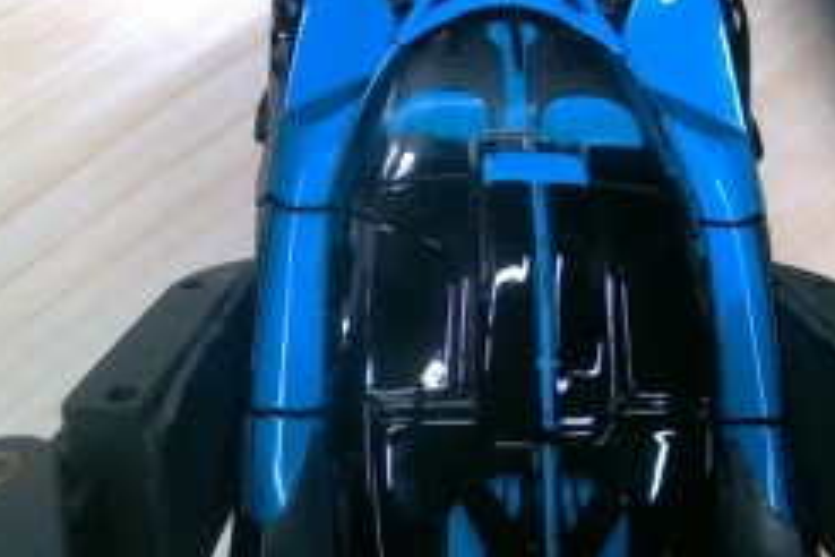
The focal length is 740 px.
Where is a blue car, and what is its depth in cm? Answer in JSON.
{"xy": [514, 507], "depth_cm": 7.1}
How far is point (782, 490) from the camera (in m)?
0.076
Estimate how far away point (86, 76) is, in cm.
15.9
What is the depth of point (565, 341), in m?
0.075
